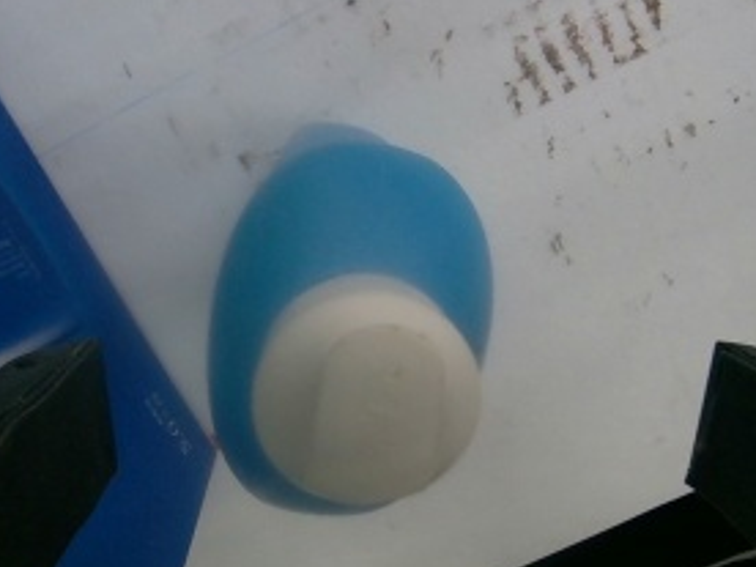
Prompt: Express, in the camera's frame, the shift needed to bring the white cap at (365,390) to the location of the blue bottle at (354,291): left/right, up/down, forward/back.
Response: Left by 0.0 inches, up by 0.5 inches, forward by 0.3 inches

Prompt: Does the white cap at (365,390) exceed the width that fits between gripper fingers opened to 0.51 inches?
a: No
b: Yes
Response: b

